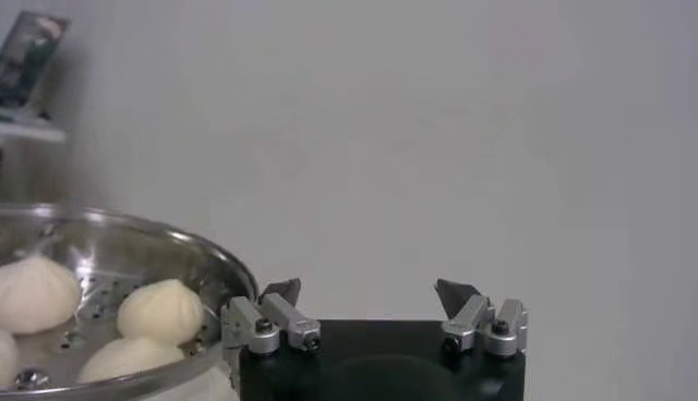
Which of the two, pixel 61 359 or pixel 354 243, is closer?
pixel 61 359

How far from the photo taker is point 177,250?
16.77 inches

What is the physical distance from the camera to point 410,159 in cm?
48.1

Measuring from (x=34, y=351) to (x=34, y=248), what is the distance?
0.15 meters

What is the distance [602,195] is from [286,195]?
17.02 inches

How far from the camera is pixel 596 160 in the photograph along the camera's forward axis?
37.3 centimetres

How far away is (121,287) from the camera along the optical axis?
409mm

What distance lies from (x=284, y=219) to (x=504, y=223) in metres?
0.34

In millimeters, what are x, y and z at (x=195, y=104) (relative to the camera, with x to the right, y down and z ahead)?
(-325, -202, 734)

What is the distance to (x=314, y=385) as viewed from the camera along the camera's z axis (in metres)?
0.12

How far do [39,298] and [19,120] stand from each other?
694 millimetres

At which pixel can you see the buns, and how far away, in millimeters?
[158, 311], 334 millimeters

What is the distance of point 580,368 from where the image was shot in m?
0.37

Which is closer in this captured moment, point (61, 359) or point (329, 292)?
point (61, 359)

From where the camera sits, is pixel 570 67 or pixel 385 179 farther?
pixel 385 179

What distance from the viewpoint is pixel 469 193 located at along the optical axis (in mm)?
439

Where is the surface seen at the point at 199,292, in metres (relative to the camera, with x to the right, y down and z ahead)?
(-0.174, 0.102, 0.401)

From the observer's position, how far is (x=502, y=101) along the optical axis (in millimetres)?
428
